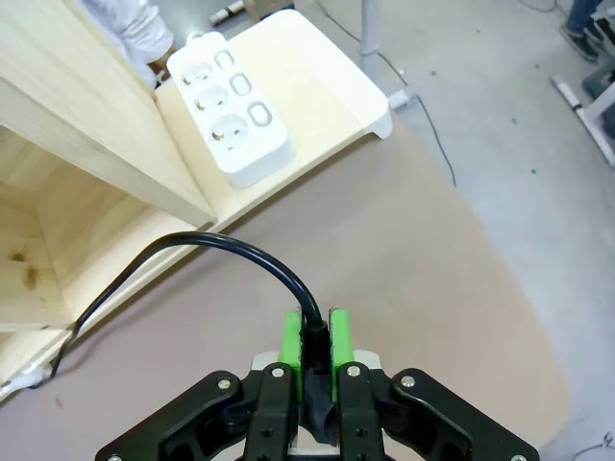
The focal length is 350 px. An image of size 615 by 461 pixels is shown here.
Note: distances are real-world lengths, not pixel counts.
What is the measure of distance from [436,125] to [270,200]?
1.202m

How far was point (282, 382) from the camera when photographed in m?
0.096

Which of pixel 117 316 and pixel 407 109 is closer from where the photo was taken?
pixel 117 316

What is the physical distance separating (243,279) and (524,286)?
1224mm

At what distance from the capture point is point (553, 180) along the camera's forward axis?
1.231 meters

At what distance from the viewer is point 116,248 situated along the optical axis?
12.47 inches

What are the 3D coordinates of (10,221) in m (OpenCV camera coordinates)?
(-0.326, -0.018, 0.280)

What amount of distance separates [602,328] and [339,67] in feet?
5.121

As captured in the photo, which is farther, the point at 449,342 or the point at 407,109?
the point at 407,109

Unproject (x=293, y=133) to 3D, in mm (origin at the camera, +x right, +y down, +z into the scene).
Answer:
(-14, -103, 334)

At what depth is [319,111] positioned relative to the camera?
335 mm

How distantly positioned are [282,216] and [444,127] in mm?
1214

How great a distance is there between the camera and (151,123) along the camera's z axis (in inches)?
11.25

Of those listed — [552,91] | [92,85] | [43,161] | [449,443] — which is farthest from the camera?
[552,91]

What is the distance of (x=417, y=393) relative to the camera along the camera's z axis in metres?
0.090

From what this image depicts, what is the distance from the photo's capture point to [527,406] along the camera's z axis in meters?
0.305

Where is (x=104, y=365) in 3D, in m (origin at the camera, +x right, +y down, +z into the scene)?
(-0.255, 0.160, 0.364)

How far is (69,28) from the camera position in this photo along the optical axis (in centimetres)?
18.1

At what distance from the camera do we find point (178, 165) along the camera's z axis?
296 millimetres

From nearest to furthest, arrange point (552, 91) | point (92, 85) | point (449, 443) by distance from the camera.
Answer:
point (449, 443), point (92, 85), point (552, 91)

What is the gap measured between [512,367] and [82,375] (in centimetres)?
52.4

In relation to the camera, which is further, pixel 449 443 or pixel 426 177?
pixel 426 177

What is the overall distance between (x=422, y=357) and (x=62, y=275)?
0.399 m
